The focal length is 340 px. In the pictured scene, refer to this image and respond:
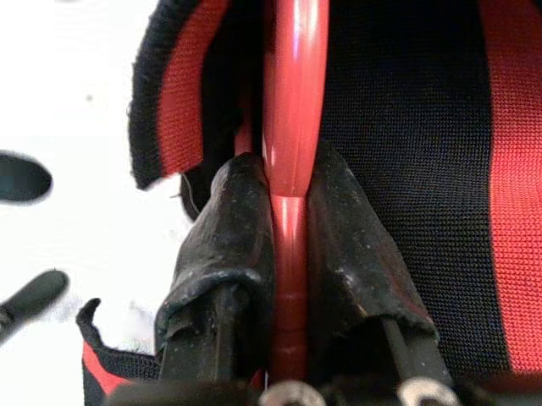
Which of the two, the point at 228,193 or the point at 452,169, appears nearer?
the point at 228,193

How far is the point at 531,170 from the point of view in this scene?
3.56 inches

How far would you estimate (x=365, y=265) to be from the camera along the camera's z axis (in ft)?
0.182

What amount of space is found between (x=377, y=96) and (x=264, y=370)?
0.081 metres

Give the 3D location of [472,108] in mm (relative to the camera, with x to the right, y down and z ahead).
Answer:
(58, -24, 96)

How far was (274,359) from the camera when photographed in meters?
0.065

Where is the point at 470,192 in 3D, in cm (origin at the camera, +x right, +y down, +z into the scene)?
(5.4, -0.1, 9.0)

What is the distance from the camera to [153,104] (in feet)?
0.206

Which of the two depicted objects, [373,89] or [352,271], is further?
[373,89]

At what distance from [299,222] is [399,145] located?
49 millimetres

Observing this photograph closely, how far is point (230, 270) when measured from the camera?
2.13 inches

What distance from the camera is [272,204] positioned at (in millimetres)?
67

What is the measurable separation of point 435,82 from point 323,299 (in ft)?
0.250

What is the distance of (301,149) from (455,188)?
5.4 centimetres

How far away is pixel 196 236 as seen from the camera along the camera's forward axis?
6.1cm

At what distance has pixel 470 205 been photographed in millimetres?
89

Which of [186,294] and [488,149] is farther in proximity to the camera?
[488,149]

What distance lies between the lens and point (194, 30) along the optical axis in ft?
0.195

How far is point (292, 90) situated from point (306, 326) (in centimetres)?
4.4

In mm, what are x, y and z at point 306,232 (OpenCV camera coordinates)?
(7, 7, 67)
